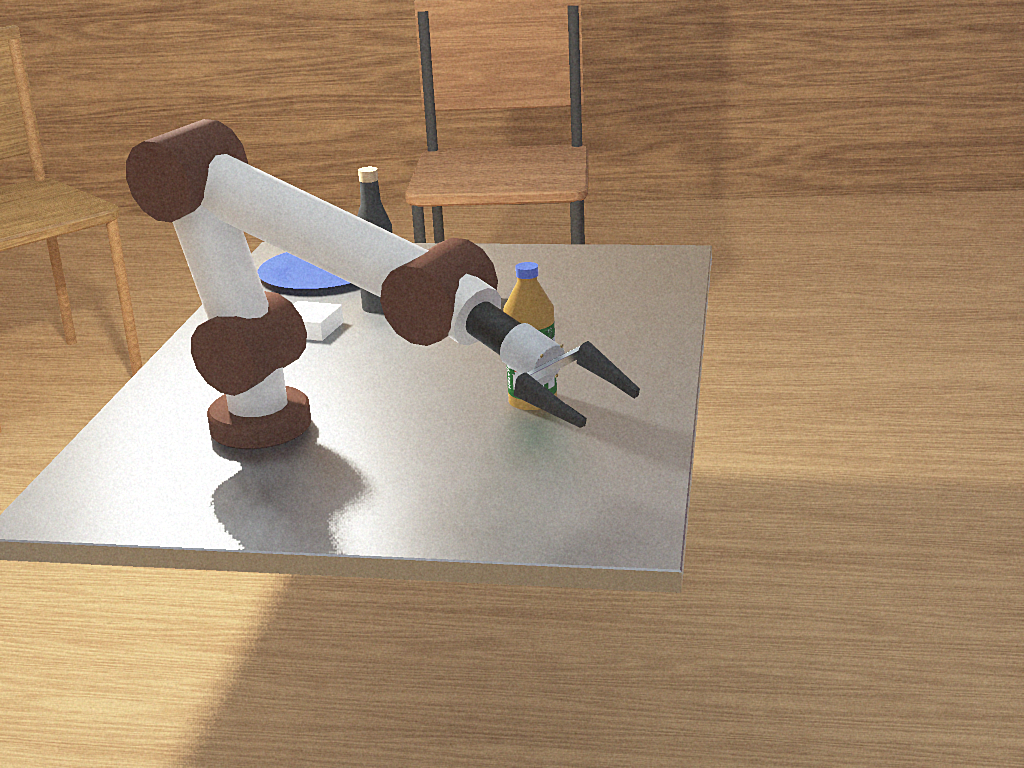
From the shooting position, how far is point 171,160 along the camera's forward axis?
1.717 m

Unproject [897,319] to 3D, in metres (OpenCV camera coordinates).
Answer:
(1.015, -0.170, 3.696)

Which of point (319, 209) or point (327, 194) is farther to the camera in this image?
point (327, 194)

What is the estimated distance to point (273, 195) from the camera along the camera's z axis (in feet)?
5.717

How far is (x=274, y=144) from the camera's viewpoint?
4712mm

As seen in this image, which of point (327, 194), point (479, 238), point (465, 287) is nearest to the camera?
point (465, 287)

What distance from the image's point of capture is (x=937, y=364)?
3.428m

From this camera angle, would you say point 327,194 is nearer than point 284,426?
No

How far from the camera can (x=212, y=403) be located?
74.83 inches

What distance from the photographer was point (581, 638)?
2.461m

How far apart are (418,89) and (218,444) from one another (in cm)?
293.6

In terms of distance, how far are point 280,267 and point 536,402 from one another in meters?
0.984

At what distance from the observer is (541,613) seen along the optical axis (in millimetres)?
2537

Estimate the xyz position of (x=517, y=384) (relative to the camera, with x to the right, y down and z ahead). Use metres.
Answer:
(0.006, 0.001, 1.617)

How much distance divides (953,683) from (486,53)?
2017 mm

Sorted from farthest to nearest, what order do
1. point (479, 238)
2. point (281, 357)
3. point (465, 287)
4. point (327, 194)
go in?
point (327, 194) → point (479, 238) → point (281, 357) → point (465, 287)

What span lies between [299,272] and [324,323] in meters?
0.306

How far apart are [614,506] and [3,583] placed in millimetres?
1544

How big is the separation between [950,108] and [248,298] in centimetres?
334.4

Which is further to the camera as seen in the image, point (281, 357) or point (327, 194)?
point (327, 194)

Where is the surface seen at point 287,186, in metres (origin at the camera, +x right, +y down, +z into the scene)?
(-0.282, -0.248, 1.761)

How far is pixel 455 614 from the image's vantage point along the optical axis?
2.547 metres

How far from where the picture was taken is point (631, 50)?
4.518 meters
